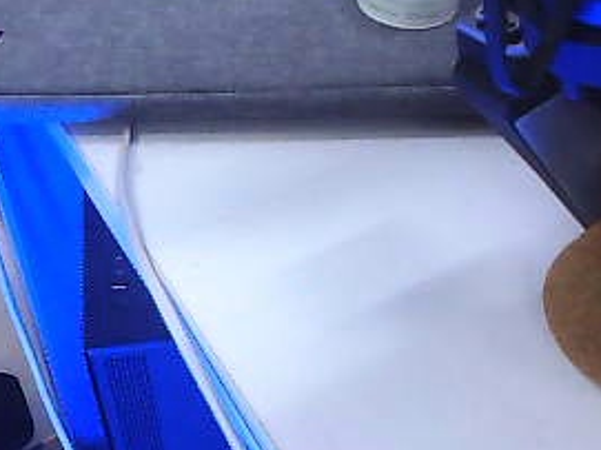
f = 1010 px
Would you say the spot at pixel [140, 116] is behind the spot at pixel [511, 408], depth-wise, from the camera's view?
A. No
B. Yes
B
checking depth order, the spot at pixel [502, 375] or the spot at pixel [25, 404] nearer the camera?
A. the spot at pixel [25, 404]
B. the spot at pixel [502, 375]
B
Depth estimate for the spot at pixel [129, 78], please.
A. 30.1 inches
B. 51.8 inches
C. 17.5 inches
C
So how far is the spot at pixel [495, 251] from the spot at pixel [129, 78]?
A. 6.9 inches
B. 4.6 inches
A
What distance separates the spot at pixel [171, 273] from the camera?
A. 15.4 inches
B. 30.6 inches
A
